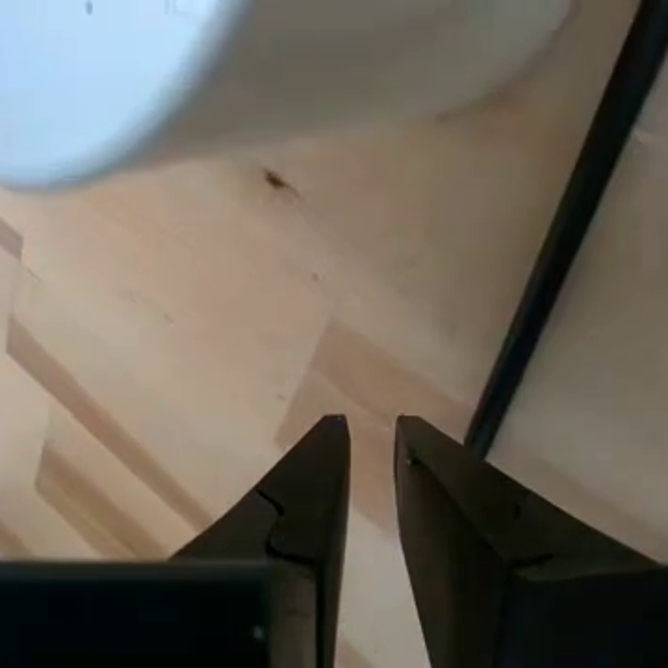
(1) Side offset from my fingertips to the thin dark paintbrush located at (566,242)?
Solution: Right 1.3 in
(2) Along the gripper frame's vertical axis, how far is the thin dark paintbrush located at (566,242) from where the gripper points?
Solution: Up 1.4 in
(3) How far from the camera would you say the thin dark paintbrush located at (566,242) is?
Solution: 4.0 in
